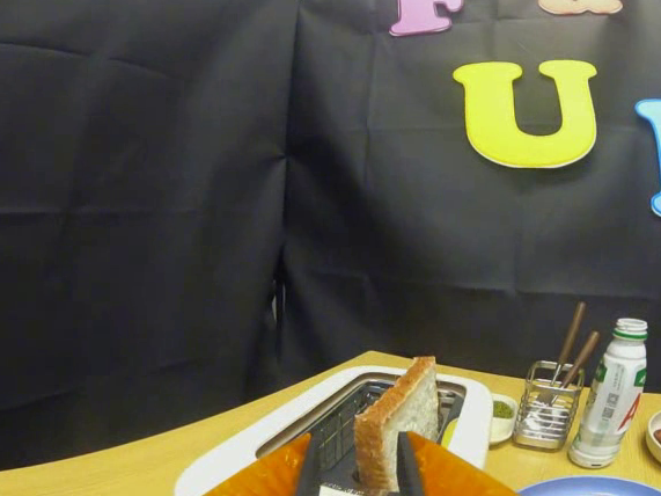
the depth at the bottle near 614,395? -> The bottle near 614,395 sits about 29.4 centimeters away.
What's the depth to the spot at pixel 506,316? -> The camera is 69.6 centimeters from the spot at pixel 506,316.
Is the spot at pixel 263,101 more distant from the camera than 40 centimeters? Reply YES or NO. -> YES
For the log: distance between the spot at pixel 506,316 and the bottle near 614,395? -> Roughly 40.6 centimeters.
